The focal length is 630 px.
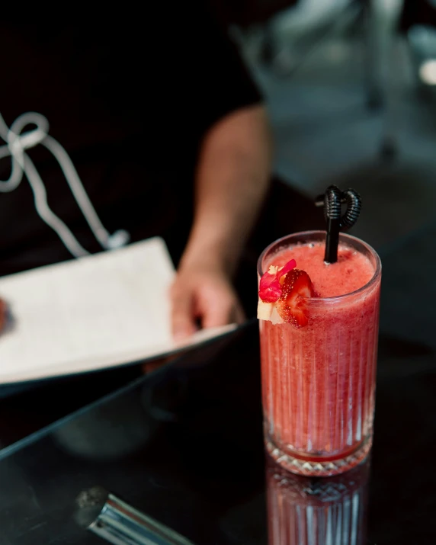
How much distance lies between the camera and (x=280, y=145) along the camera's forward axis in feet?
8.71

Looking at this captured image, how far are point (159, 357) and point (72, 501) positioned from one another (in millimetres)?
188

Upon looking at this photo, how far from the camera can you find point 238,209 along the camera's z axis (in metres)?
1.02

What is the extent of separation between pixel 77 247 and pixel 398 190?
1585 millimetres

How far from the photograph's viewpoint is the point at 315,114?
2891mm

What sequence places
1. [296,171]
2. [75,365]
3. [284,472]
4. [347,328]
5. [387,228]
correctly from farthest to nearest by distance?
[296,171] → [387,228] → [75,365] → [284,472] → [347,328]

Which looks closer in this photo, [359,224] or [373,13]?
[359,224]

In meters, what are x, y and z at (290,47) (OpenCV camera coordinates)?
(0.42, -1.29, 3.60)

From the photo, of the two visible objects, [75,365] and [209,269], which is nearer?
[75,365]

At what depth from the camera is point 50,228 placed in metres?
0.95

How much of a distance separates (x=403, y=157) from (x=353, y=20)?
4.89ft

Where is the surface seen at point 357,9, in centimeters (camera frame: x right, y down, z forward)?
(79, -150, 357)

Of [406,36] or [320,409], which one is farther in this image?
[406,36]

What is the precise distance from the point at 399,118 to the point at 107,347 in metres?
2.29

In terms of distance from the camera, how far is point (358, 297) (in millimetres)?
464

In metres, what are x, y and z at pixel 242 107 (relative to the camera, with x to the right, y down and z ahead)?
(0.04, -0.29, 1.10)

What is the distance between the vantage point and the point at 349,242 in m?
0.53

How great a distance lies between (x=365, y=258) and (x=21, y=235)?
1.96 feet

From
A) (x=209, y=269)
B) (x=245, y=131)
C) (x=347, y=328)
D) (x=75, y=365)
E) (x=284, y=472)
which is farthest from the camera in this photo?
(x=245, y=131)

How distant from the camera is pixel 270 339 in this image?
506 mm

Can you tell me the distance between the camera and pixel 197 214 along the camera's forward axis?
1.07 m

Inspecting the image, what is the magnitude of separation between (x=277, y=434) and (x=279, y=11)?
2.85 metres

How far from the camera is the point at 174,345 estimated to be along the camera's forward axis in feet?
2.35
